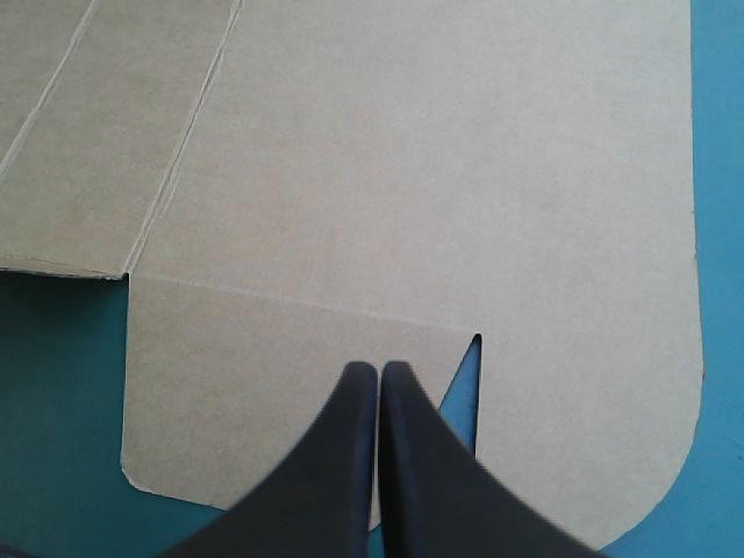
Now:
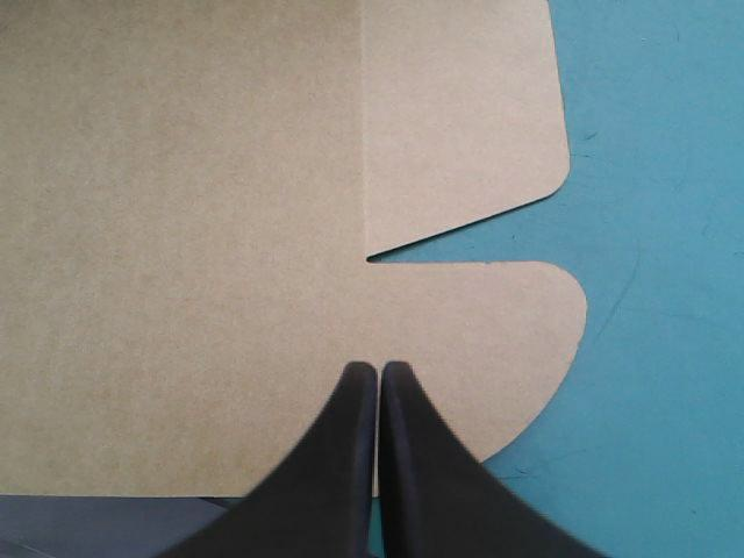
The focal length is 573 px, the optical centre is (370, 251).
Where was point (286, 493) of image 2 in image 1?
on the gripper
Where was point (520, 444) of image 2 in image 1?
hidden
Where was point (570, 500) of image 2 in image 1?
out of view
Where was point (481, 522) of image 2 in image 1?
on the gripper
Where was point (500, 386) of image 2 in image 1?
hidden
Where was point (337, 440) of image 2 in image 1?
on the gripper
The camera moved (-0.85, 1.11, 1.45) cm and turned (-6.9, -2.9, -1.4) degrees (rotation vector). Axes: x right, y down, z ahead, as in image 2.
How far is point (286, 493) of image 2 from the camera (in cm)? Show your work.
In image 1: it moves with the camera, so can't triangulate
Estimated depth ≈ 7.2 cm
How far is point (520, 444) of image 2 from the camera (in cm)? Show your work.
In image 1: hidden, so can't triangulate
Estimated depth ≈ 23.8 cm
